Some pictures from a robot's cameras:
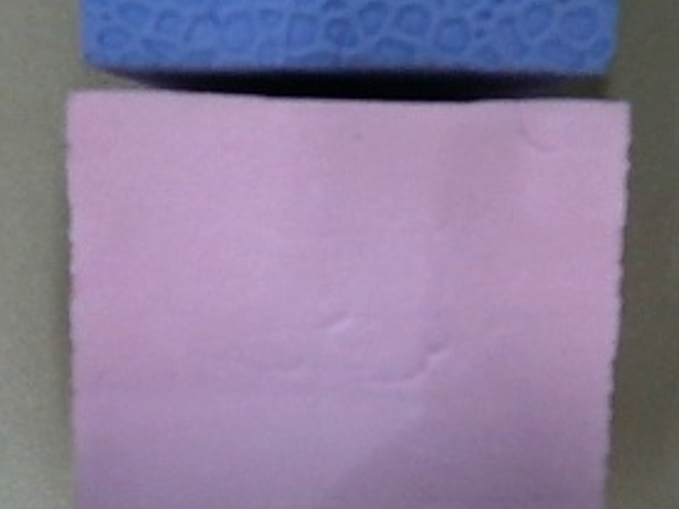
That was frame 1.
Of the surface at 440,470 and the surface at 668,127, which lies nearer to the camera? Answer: the surface at 440,470
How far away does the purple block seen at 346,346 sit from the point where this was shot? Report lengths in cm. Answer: around 10.8 cm
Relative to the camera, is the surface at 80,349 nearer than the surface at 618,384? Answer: yep
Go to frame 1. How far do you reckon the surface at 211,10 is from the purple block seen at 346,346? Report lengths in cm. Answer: around 4.0 cm
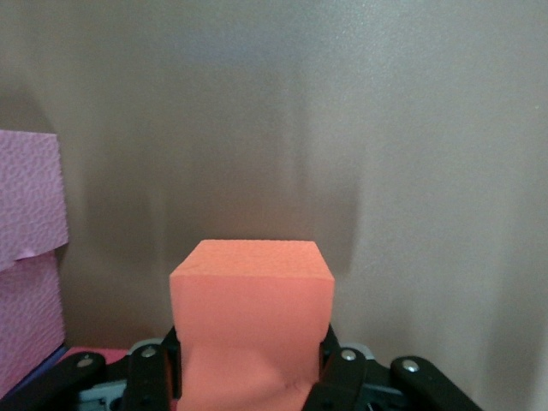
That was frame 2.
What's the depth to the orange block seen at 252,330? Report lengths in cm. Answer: around 12.1 cm
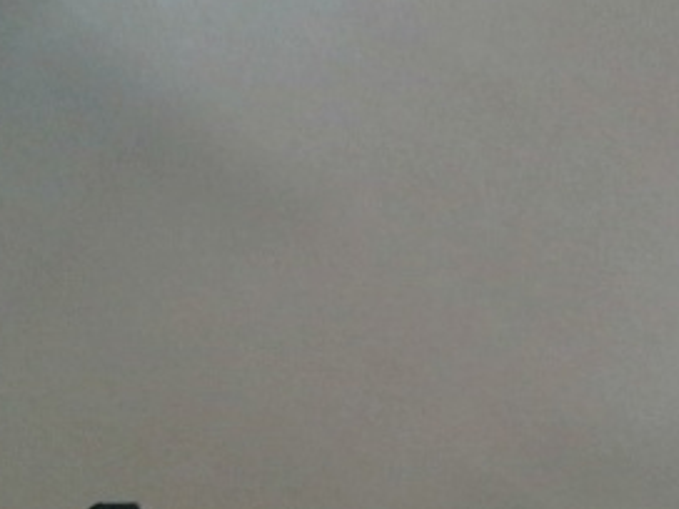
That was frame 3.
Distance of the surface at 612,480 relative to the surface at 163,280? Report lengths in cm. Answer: around 21.9 cm
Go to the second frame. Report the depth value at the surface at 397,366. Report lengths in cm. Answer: around 10.8 cm
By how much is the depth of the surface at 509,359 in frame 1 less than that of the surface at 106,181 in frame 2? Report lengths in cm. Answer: 6.8 cm
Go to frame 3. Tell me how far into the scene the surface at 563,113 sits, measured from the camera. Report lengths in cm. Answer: around 41.5 cm
